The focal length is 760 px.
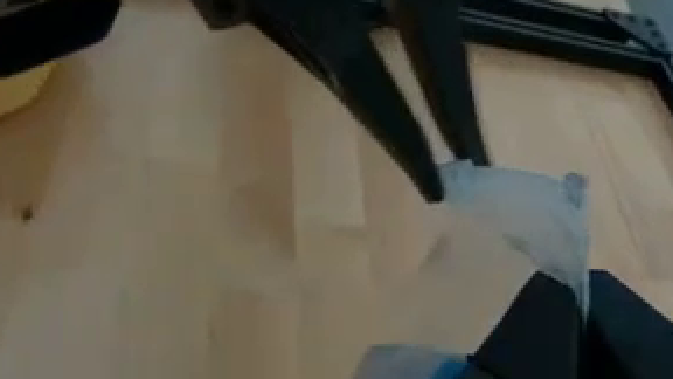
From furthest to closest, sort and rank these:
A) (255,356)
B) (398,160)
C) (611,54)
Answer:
(611,54) → (255,356) → (398,160)

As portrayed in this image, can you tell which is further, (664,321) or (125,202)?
(125,202)

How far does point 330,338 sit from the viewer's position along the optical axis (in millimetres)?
401

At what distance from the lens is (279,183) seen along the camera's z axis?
47.1 centimetres

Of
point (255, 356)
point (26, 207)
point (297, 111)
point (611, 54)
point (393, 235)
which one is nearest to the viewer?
point (255, 356)

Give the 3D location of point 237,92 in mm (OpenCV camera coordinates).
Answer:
(-62, -64, 521)

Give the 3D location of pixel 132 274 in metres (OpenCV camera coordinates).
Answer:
(-0.098, 0.042, 0.405)

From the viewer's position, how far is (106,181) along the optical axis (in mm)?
444

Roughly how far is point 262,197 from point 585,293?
1.235 feet

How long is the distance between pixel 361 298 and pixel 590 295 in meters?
0.337

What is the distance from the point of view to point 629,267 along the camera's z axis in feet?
1.590

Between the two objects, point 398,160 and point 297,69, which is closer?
point 398,160

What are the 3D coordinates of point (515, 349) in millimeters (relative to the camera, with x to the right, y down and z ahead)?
(18, 16, 76)

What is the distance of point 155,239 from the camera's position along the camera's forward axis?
42.3 cm

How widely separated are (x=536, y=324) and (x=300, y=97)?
1.508 feet

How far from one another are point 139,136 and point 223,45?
11.1 centimetres

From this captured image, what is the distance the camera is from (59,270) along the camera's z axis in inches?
15.73

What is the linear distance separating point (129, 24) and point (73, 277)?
21.0 cm

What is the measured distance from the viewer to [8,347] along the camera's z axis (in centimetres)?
36.7

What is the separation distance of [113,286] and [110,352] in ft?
0.122

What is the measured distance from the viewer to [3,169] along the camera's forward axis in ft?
1.428

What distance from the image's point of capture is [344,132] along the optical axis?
0.517 m

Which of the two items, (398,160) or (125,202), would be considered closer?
(398,160)
